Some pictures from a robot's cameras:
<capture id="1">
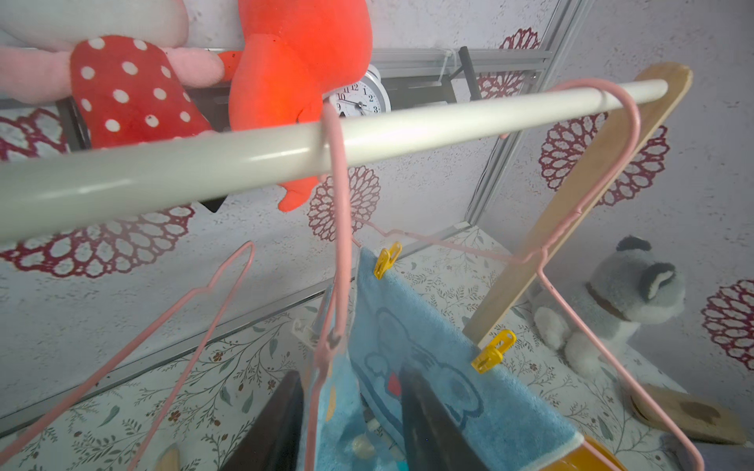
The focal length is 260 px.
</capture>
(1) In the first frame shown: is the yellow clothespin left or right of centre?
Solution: right
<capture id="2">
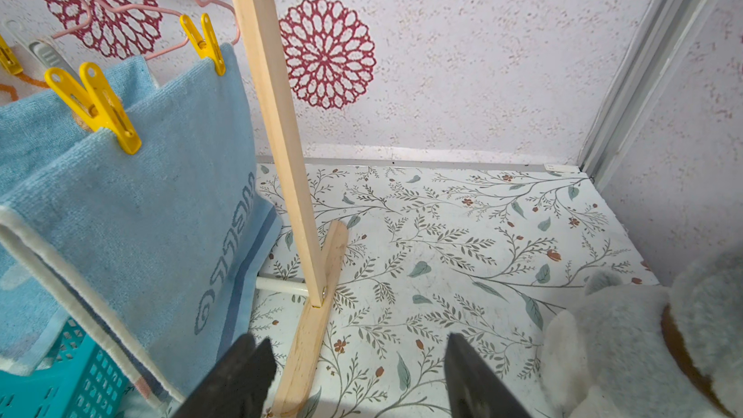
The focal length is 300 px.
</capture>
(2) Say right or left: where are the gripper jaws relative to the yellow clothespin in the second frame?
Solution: right
